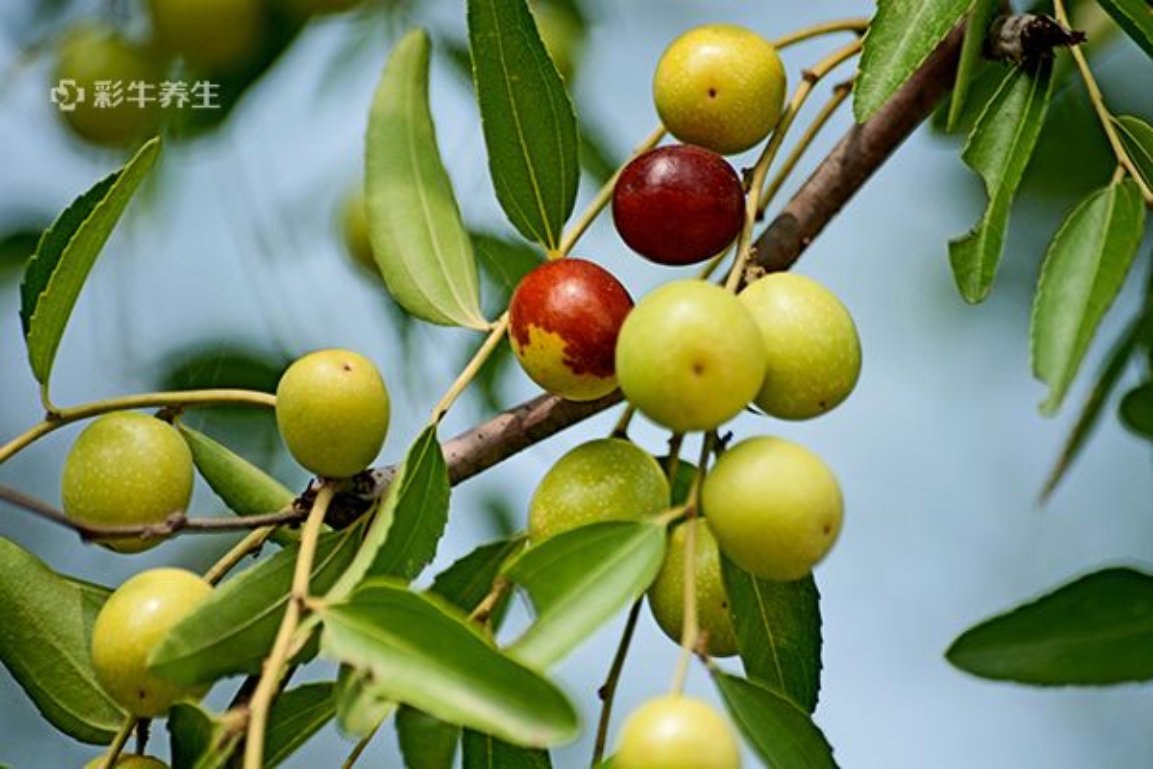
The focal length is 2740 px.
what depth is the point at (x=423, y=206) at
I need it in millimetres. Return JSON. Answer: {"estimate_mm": 416}
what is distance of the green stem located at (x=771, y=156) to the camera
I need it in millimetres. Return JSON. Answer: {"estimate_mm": 408}
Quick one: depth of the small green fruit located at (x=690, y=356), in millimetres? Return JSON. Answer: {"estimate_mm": 346}
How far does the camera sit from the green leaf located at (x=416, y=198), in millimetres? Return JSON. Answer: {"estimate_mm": 416}
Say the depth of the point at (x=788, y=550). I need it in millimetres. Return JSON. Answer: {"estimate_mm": 348}
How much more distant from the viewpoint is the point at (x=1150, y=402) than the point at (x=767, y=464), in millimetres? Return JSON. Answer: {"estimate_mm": 130}
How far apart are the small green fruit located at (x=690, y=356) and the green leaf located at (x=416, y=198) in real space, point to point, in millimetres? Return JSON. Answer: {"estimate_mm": 84}
